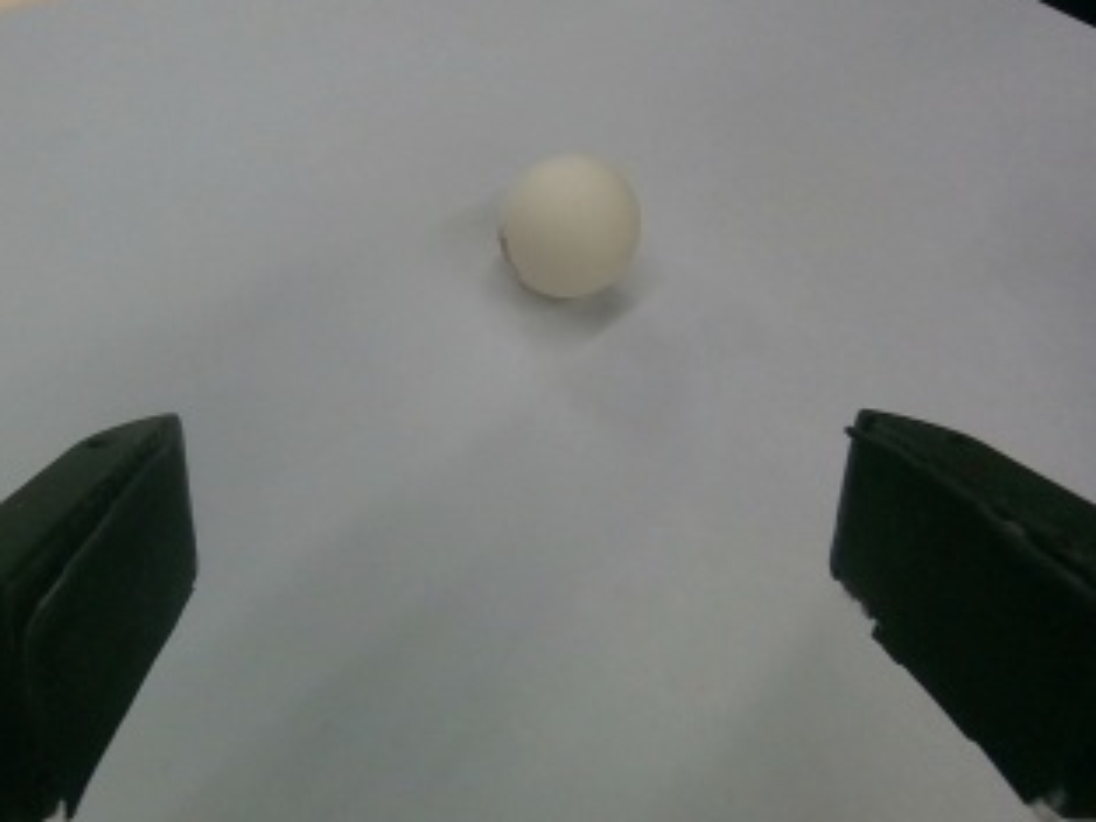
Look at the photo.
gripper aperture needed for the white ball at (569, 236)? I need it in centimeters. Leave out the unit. 3.6
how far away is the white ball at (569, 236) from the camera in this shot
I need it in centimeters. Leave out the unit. 20.4
